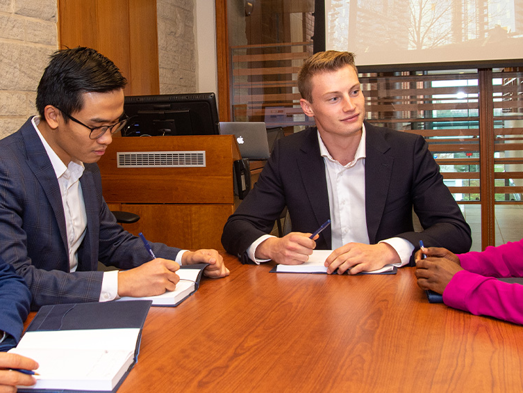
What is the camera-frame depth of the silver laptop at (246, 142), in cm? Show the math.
Opposite edges: (219, 133), (267, 133)
Actual size parallel to the image plane: about 30.1 cm
Size in pixels = 267 - 219 = 48 px
Focal length: about 620 px
Depth = focal length * actual size / size in pixels = 620 * 30.1 / 48 = 388.8 cm
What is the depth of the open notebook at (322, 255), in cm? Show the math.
Opposite edges: (277, 264), (397, 266)
Actual size parallel to the image plane: about 31.4 cm
Size in pixels = sqrt((397 - 277)^2 + (266 - 264)^2) = 120 px
Depth = focal length * actual size / size in pixels = 620 * 31.4 / 120 = 162.2 cm
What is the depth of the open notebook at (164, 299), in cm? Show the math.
Opposite edges: (116, 300), (207, 264)
Actual size parallel to the image plane: about 22.6 cm
Size in pixels = sqrt((207 - 116)^2 + (300 - 264)^2) = 98 px
Depth = focal length * actual size / size in pixels = 620 * 22.6 / 98 = 143.0 cm
